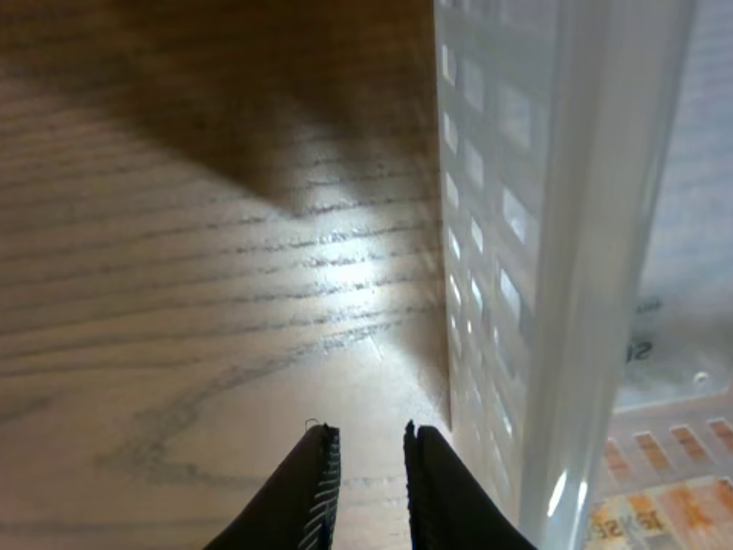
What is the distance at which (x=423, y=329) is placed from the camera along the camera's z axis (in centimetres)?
15.1

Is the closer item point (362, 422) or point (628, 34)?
point (628, 34)

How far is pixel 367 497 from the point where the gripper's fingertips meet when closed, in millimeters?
108

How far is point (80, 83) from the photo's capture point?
0.106m

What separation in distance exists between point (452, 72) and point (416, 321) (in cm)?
7.2

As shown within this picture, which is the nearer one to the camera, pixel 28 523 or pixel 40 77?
pixel 40 77

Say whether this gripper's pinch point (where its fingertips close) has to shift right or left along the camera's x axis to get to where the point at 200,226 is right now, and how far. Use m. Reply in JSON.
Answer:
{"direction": "left", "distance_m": 0.041}

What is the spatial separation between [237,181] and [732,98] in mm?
126

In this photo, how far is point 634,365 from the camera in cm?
16.6

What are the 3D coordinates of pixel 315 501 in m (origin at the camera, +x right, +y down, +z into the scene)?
(-0.008, 0.034, 0.073)

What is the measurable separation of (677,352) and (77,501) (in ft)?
0.702

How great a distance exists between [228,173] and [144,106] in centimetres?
2.3

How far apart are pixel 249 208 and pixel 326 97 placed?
3.3cm

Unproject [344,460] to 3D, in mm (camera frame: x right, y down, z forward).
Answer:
(-8, 67, 178)

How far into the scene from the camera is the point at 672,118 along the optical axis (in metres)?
0.122

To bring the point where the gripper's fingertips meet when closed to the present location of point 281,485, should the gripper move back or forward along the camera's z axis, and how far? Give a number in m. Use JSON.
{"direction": "back", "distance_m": 0.027}

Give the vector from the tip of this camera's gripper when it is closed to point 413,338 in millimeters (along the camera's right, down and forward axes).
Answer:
(15, -14, 57)

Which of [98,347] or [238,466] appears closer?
[98,347]

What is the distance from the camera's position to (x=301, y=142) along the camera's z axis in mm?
118

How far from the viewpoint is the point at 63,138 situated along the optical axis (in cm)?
11.1

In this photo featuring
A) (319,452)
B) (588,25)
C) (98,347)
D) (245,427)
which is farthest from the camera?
(245,427)

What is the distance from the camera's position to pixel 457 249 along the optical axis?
13.1 centimetres

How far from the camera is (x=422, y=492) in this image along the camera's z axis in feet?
0.224

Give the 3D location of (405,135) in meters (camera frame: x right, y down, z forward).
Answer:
(0.009, -0.034, 0.120)

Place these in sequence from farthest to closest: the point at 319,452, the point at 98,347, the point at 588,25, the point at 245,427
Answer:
the point at 245,427, the point at 98,347, the point at 588,25, the point at 319,452

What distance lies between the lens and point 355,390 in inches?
6.34

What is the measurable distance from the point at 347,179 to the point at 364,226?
0.55 inches
